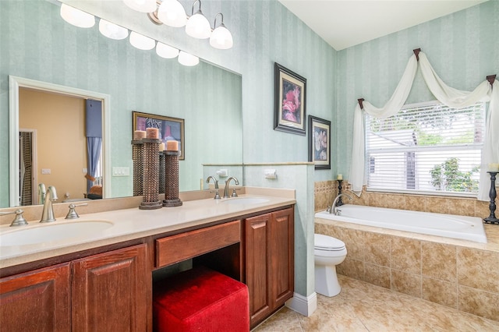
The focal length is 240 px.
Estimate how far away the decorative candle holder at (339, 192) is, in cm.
366.4
